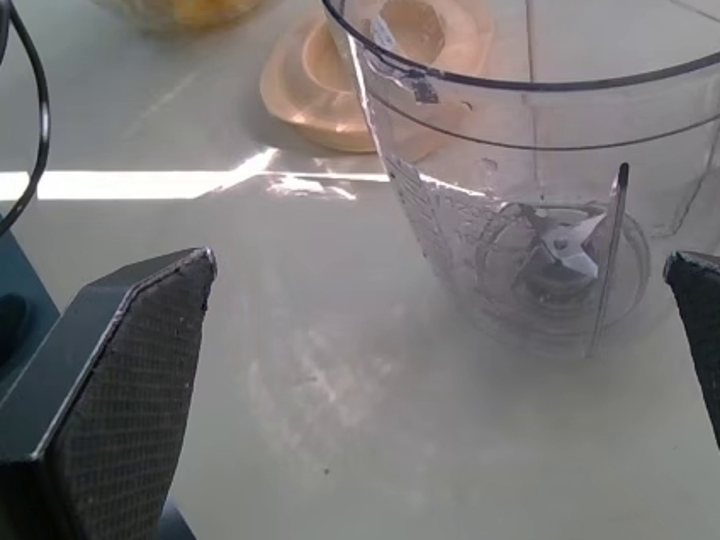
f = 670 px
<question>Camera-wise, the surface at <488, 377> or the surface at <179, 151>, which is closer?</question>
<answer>The surface at <488, 377></answer>
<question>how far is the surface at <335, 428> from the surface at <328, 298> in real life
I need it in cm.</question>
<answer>About 6.5 cm</answer>
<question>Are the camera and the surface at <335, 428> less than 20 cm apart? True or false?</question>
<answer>False</answer>
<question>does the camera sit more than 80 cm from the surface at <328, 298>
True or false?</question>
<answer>False</answer>
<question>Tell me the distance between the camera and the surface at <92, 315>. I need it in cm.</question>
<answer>About 7.1 cm</answer>
